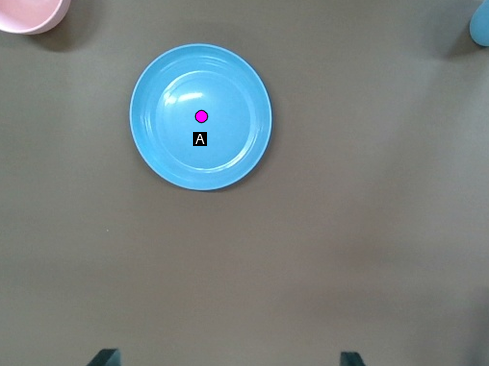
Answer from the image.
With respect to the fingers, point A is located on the left.
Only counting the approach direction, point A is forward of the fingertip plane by 0.397 m.
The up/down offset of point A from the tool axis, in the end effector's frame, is 0.172 m up.
